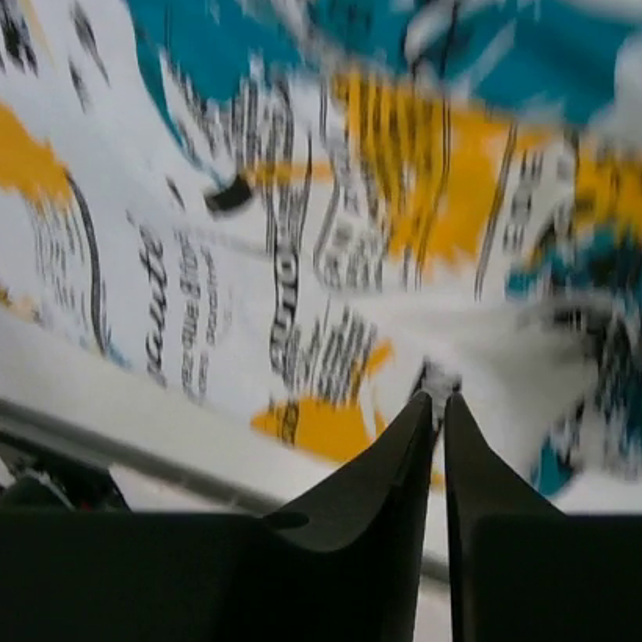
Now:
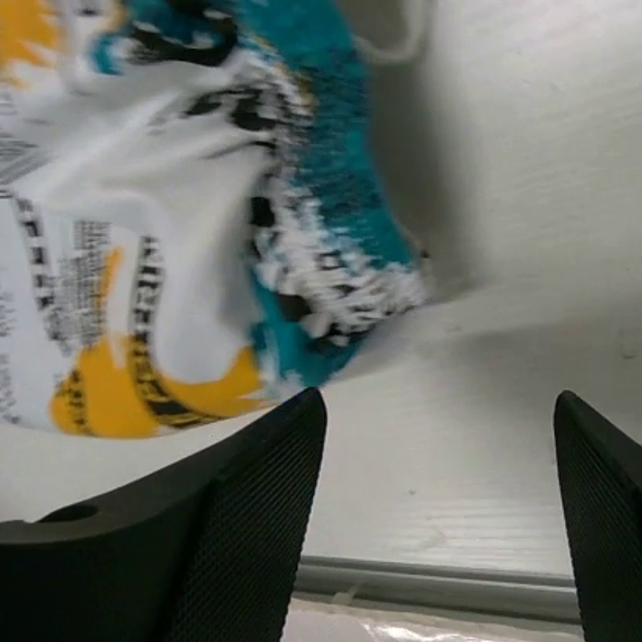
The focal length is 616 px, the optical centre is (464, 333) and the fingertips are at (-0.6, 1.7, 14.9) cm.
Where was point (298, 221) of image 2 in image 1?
[606, 422]
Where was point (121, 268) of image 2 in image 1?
[387, 366]
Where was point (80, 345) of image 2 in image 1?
[315, 394]
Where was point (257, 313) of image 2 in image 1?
[538, 464]
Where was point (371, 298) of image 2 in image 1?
[623, 476]
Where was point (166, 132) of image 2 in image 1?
[526, 331]
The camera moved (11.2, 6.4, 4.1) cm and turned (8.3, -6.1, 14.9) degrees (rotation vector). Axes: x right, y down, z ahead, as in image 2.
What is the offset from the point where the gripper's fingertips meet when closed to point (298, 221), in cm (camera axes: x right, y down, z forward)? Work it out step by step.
Same point in image 1: (606, 422)
Lens distortion: small
With the camera's turn undone = (606, 422) rotated by (-8.3, 6.1, -14.9) degrees = (713, 468)
Parallax in x = 713 - 298 = 415 px
Pixels from centre = 713 - 464 = 249 px
Depth = (focal length * move right - pixels from centre * move ahead) / parallax = (616 * 11.2 - 249 * 4.1) / 415 = (6899.2 - 1020.9) / 415 = 5878.3 / 415 = 14.2 cm
Right of the camera = (x - centre x) * depth / focal length = (298 - 464) * 14.2 / 616 = -3.8 cm
Down from the camera = (y - centre y) * depth / focal length = (221 - 333) * 14.2 / 616 = -2.6 cm
Offset = (right, down, depth) - fingertips = (-3.8, -2.6, 14.2) - (-0.6, 1.7, 14.9) = (-3.2, -4.3, -0.7) cm
Between the fingers? no
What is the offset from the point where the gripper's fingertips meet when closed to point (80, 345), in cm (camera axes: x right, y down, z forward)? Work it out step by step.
Same point in image 1: (315, 394)
Lens distortion: small
With the camera's turn undone = (315, 394) rotated by (-8.3, 6.1, -14.9) degrees = (411, 512)
Parallax in x = 411 - 80 = 331 px
Pixels from centre = 411 - 464 = -53 px
Depth = (focal length * move right - pixels from centre * move ahead) / parallax = (616 * 11.2 - (-53) * 4.1) / 331 = (6899.2 - (-217.3)) / 331 = 7116.5 / 331 = 21.5 cm
Right of the camera ≈ -13.6 cm
Down from the camera ≈ 0.4 cm
Offset = (right, down, depth) - fingertips = (-13.6, 0.4, 21.5) - (-0.6, 1.7, 14.9) = (-13.0, -1.3, 6.6) cm
Between the fingers? no
